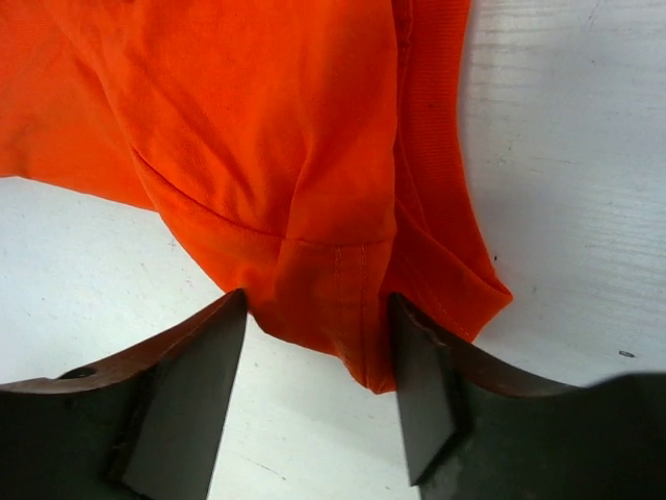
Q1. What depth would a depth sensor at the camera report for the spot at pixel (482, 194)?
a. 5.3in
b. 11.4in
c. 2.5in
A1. a.

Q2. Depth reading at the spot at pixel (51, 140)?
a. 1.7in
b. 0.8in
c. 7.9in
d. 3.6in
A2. c.

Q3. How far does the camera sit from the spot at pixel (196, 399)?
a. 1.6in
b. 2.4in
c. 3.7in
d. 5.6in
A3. c.

